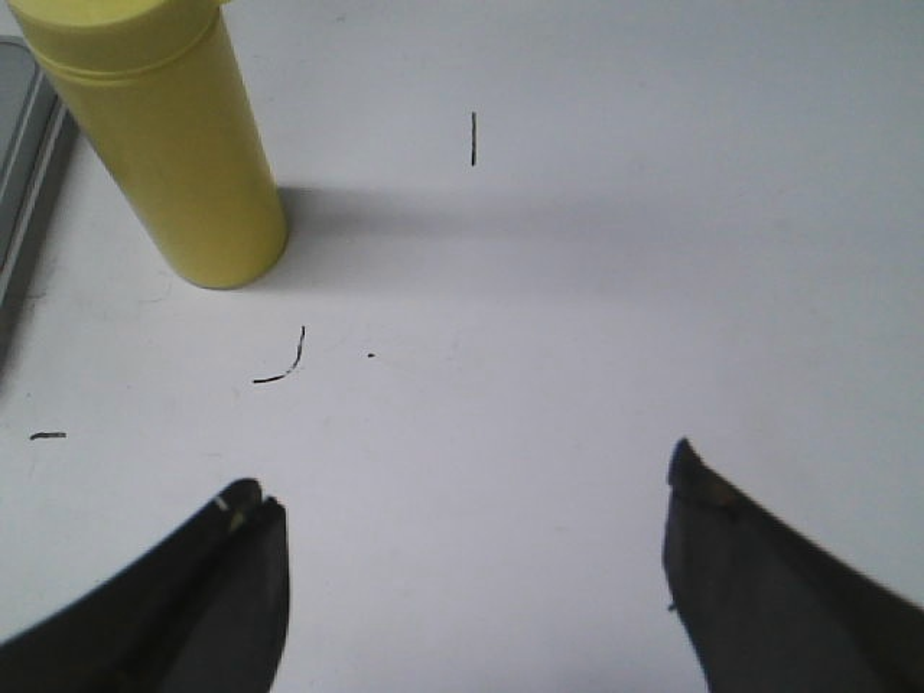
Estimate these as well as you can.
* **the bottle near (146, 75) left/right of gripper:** Left
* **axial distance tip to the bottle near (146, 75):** 15.1 centimeters
